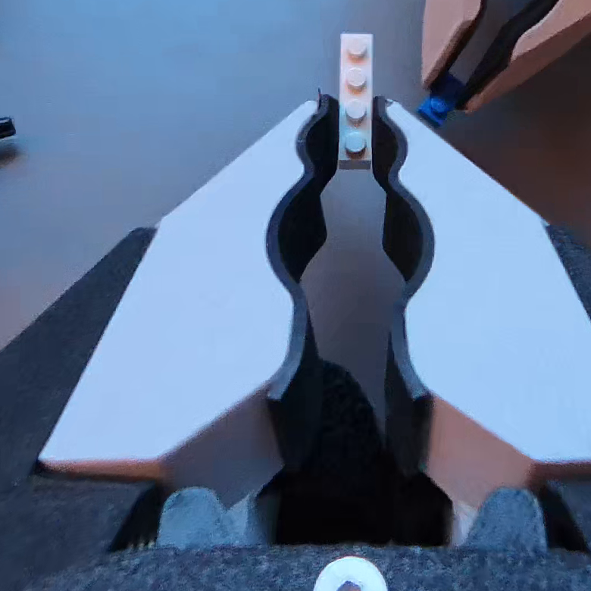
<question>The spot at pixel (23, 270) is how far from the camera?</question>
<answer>15.0 centimeters</answer>
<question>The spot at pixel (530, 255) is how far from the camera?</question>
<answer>8.8 centimeters</answer>
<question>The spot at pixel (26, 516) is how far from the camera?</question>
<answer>6.7 centimeters</answer>
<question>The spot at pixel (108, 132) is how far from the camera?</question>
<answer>15.8 centimeters</answer>
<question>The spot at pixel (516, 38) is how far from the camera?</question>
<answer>14.3 centimeters</answer>
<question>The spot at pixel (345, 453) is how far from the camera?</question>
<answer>15.8 centimeters</answer>
